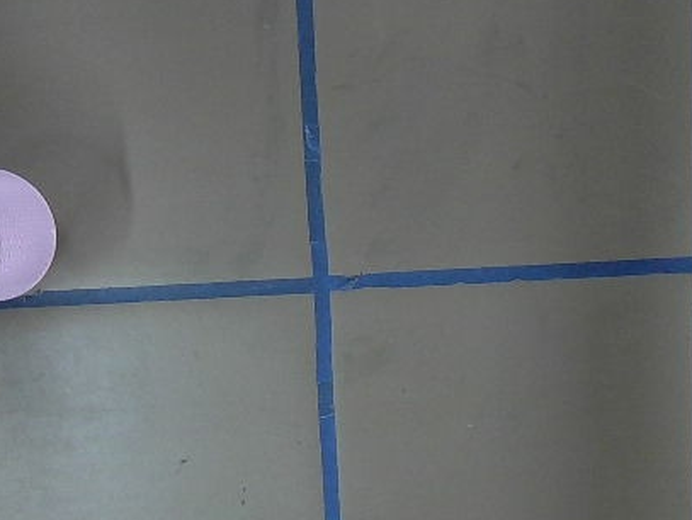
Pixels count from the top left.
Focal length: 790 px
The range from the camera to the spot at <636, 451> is 507 mm.
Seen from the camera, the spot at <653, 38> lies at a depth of 490 mm.
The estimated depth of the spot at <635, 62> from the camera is 491 mm.
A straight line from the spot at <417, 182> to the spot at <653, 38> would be 166 mm long.
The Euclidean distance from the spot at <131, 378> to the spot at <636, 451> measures 326 mm.
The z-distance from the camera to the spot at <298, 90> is 487 mm.
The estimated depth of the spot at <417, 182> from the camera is 493 mm.
